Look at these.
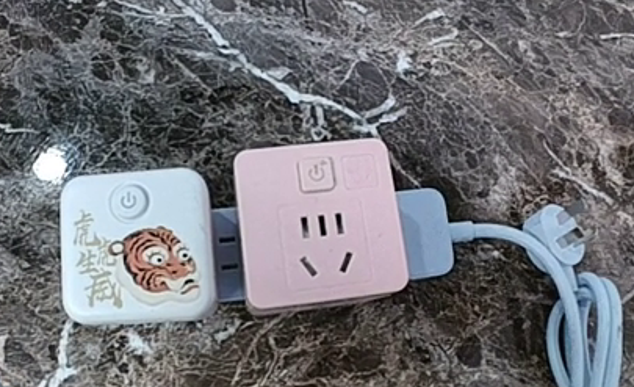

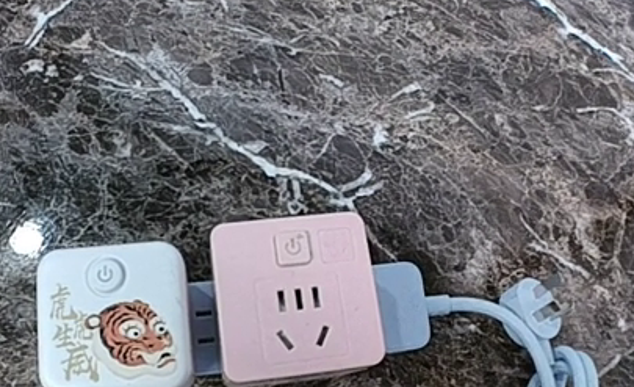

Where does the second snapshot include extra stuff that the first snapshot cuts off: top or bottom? Top.
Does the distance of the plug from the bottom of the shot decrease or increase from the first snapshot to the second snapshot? Decrease.
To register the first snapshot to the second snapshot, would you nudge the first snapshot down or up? Down.
